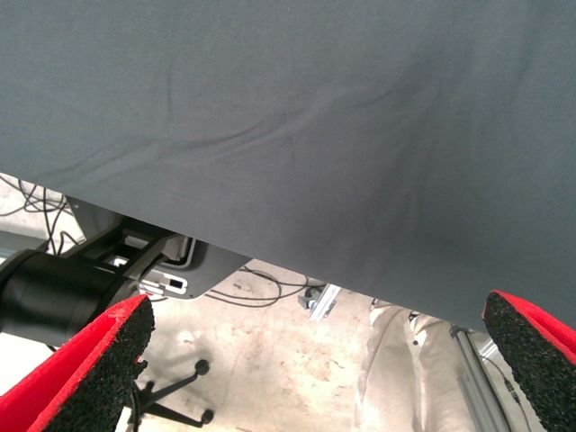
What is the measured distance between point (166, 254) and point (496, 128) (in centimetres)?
77.1

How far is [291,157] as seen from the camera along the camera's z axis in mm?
213

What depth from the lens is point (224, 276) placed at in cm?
101.7

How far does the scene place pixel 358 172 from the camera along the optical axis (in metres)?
0.214

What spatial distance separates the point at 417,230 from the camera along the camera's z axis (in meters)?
0.230

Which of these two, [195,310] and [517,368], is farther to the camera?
[195,310]

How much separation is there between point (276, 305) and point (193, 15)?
1452mm

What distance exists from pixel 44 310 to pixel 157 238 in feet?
1.053

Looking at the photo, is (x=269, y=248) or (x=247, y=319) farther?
(x=247, y=319)

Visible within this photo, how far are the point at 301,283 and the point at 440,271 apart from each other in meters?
1.253

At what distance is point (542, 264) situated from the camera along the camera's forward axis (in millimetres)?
234

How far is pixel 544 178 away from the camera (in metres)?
0.206

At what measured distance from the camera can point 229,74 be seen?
0.191 meters

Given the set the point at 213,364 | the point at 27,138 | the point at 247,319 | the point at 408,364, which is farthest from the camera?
the point at 213,364

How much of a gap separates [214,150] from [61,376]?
0.164 metres

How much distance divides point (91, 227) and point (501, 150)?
1.030m

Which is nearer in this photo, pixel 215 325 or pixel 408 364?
pixel 408 364

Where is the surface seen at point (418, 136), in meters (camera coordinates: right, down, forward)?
(0.074, -0.049, 0.200)

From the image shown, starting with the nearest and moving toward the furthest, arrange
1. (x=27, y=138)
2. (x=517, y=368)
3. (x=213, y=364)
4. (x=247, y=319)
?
(x=517, y=368) → (x=27, y=138) → (x=247, y=319) → (x=213, y=364)

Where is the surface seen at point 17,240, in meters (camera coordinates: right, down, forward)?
(-1.124, 0.079, 1.414)

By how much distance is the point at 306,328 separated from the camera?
63.48 inches

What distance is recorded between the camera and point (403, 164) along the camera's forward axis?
0.209 metres

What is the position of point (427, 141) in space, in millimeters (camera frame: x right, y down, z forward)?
(80, -46, 201)
